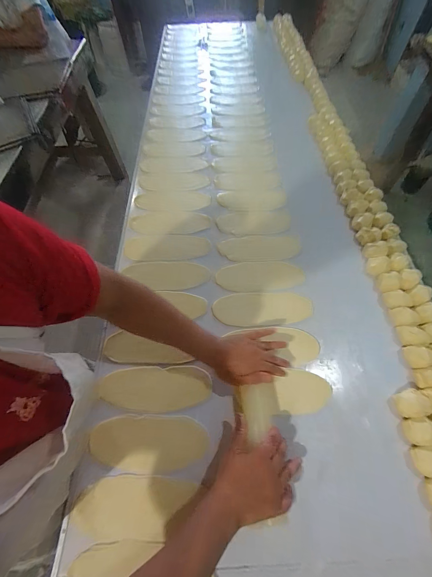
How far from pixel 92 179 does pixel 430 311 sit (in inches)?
97.17

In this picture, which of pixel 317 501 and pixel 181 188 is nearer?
pixel 317 501

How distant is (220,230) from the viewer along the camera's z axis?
0.747 metres

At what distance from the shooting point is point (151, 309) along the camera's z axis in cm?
44.3

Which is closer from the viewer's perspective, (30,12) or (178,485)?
(178,485)

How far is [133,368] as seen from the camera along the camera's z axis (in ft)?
1.778

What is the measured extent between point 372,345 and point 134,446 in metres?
0.539

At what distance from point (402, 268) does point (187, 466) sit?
0.669 m

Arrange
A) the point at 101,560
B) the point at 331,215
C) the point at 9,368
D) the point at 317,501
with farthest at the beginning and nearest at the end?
the point at 331,215, the point at 317,501, the point at 101,560, the point at 9,368

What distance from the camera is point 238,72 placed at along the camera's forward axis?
4.300ft

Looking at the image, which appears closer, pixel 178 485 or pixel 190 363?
pixel 178 485

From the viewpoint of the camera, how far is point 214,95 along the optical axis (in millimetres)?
1185

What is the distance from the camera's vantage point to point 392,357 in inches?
21.81

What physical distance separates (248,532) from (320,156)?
1.039 meters

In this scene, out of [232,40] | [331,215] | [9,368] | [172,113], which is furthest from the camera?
[232,40]

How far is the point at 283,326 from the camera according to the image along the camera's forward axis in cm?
59.8

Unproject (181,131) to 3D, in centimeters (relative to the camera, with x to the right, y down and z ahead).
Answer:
(-14.2, -64.0, 103.5)

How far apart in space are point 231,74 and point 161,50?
46.8 cm

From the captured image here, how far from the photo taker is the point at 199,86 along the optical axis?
123.5cm

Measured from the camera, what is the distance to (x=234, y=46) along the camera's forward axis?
4.977 feet

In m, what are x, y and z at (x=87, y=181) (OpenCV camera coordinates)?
(-1.113, -0.926, 2.208)

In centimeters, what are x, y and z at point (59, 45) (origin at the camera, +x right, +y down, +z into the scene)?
(-104.8, -162.7, 170.3)

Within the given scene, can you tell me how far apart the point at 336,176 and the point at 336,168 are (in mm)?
49
